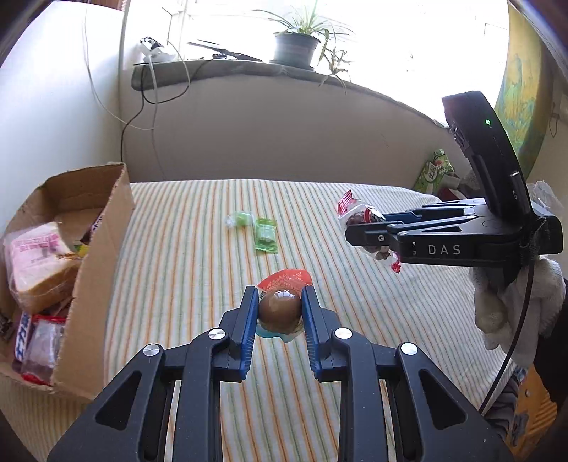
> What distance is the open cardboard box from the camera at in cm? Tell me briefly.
Around 14.6 cm.
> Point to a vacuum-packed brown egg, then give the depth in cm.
(279, 310), 10.5 cm
